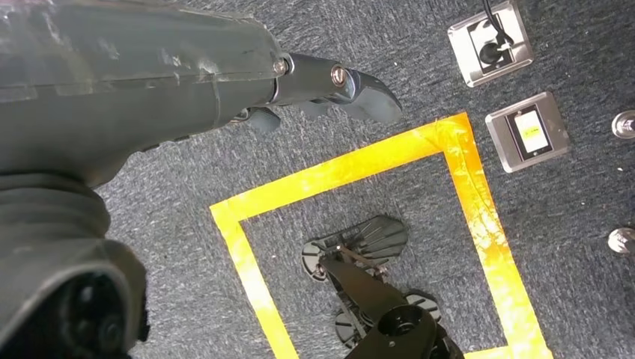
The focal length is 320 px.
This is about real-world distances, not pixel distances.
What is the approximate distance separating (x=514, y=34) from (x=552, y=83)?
0.155 feet

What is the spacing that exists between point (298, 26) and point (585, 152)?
246 millimetres

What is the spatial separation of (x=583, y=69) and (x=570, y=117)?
3.6 centimetres

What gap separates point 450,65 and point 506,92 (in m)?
0.05

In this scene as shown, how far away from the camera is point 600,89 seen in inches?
9.36

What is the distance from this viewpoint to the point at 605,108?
0.24m

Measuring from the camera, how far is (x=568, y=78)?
241 mm

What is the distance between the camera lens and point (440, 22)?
9.80 inches

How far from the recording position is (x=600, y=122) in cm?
24.1

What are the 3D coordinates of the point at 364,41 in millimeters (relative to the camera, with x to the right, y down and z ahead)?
(37, -110, 260)

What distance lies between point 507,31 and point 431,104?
7.5cm

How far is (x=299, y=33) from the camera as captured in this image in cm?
26.6

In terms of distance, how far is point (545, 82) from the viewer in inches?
9.58

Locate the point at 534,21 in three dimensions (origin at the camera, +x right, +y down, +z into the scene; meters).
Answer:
(0.162, -0.117, 0.239)

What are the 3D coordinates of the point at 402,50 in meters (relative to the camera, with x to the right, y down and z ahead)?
(0.067, -0.101, 0.257)

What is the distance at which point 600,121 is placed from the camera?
241 mm

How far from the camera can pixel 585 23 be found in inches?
9.20
